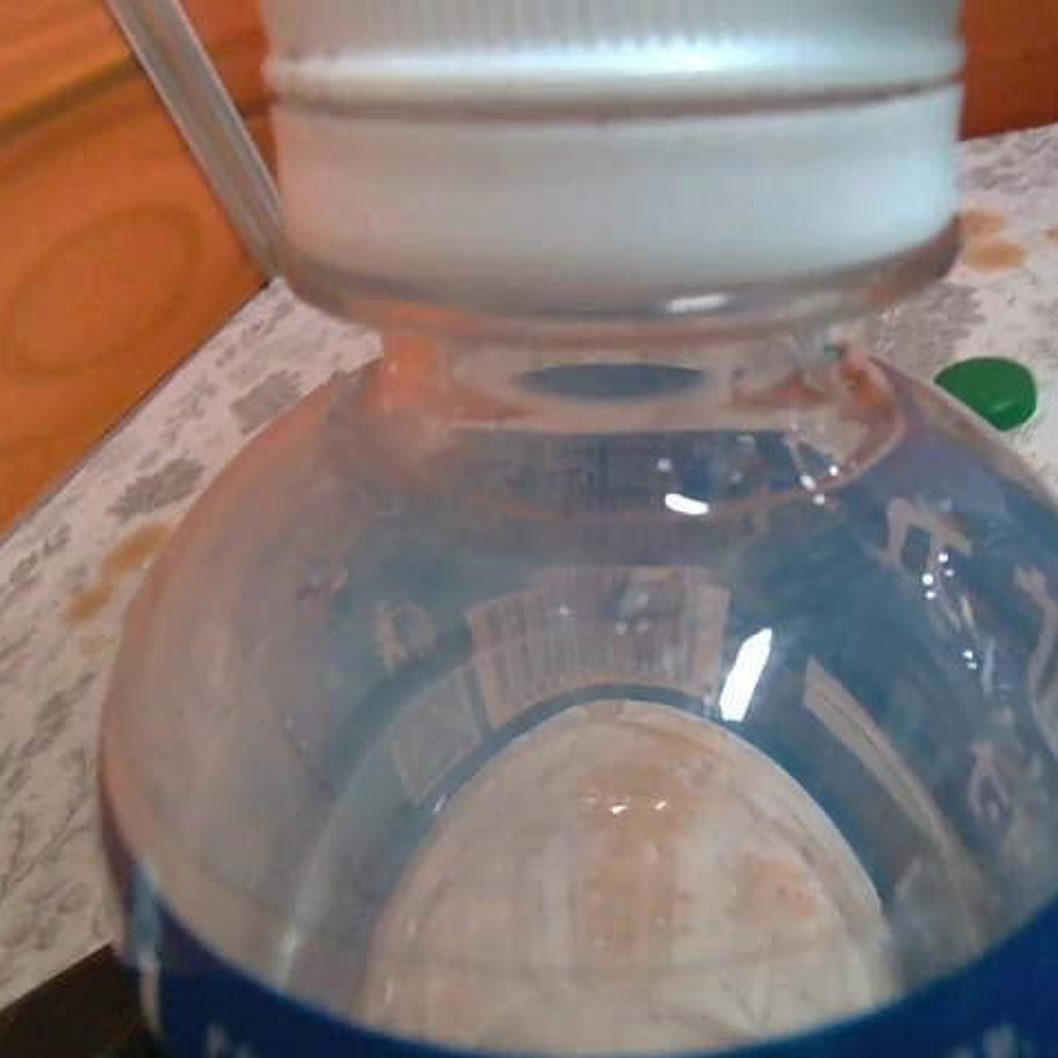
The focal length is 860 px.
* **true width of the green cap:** 3.8 centimetres.
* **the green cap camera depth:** 34.2 centimetres.
